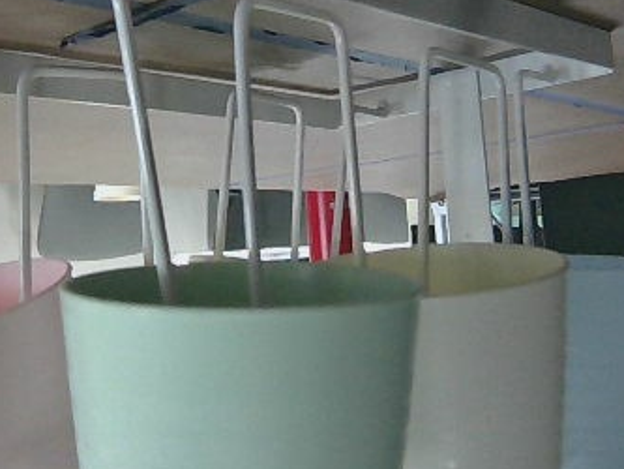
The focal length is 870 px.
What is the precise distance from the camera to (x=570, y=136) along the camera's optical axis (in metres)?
0.616

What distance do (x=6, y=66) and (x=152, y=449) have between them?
0.166 metres

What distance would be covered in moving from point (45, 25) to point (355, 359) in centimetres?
15.0

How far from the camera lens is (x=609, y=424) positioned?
27.4 centimetres

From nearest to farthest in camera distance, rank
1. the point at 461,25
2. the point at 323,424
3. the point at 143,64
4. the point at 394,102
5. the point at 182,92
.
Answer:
1. the point at 323,424
2. the point at 461,25
3. the point at 143,64
4. the point at 182,92
5. the point at 394,102

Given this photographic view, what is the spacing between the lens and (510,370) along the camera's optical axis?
0.717ft

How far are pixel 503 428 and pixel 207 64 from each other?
168mm

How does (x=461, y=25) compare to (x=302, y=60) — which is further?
(x=302, y=60)

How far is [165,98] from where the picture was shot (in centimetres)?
32.4

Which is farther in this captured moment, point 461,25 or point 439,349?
point 461,25

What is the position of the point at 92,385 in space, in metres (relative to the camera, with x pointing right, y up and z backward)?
(-0.041, -0.028, -0.165)

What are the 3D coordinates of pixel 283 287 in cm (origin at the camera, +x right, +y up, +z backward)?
(-0.7, -1.3, -22.3)

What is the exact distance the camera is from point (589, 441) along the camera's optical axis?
27.4cm

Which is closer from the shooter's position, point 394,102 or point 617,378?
point 617,378

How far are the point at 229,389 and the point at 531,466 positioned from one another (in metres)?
0.104

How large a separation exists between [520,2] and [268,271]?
0.118 metres

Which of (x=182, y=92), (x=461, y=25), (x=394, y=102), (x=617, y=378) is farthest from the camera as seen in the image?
(x=394, y=102)

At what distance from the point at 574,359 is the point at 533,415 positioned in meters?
0.051

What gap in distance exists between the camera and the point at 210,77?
342 mm

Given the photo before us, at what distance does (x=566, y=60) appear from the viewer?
315 mm

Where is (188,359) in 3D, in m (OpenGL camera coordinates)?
(-0.022, -0.022, -0.154)

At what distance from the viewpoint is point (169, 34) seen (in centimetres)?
27.2

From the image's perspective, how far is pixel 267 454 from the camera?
15.7 centimetres
